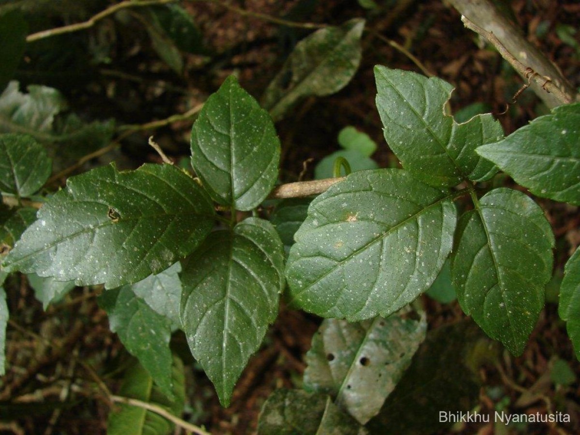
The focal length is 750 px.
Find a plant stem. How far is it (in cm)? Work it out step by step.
Location: (302, 188)
Edges: (268, 195), (344, 179)
Apparent size = sqrt((344 - 268)^2 + (195 - 179)^2) = 78 px
Actual size: about 2.8 cm
Depth = focal length * actual size / apparent size = 750 * 2.8 / 78 = 26.9 cm
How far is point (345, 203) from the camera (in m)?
0.23
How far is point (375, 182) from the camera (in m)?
0.23
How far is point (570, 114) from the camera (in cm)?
21.5
